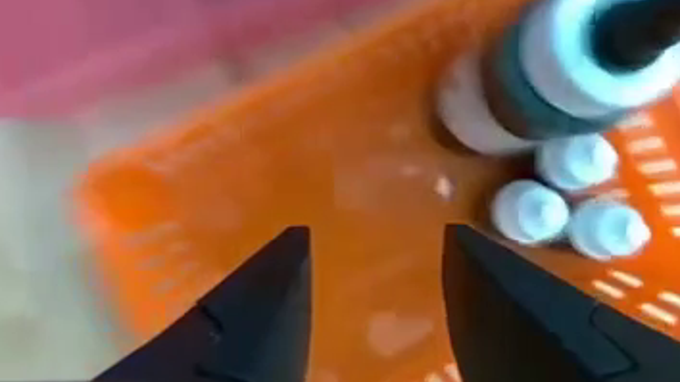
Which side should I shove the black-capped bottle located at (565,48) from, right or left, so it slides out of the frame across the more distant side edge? Right.
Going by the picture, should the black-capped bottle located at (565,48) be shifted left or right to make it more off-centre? Right.
